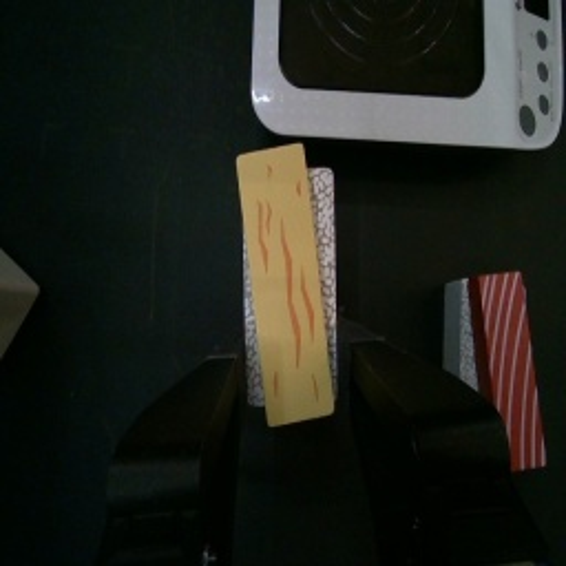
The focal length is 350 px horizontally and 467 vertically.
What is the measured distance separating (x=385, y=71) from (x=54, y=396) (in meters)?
0.241

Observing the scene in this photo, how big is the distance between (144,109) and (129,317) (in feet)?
0.326

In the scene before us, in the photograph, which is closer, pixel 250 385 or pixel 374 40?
pixel 250 385

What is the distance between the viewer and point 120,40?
223 millimetres

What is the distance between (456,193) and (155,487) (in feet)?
0.678

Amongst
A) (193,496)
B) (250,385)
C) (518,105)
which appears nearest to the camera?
(193,496)

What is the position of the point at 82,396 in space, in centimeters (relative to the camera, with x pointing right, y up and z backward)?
(-12.2, -5.1, -20.9)

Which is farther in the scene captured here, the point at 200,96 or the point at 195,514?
the point at 200,96

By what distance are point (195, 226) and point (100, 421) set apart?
0.106m

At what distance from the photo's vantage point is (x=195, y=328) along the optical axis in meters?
0.210

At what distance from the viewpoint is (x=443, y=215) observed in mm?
211

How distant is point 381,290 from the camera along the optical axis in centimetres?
20.9

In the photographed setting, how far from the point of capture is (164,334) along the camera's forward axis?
0.690 ft

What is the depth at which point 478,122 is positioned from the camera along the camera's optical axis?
0.615 feet

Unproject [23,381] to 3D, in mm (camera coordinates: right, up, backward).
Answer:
(-159, -44, -209)

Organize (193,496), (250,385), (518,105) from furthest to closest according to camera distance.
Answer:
(518,105), (250,385), (193,496)

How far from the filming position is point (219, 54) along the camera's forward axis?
0.727 ft

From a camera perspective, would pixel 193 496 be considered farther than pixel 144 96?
No

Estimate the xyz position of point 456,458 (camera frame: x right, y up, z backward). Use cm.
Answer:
(3.6, -2.7, -7.2)

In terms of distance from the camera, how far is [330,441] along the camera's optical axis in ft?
0.681

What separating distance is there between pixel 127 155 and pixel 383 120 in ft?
0.511

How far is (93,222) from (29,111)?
70 millimetres

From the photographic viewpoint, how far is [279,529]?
0.672 feet
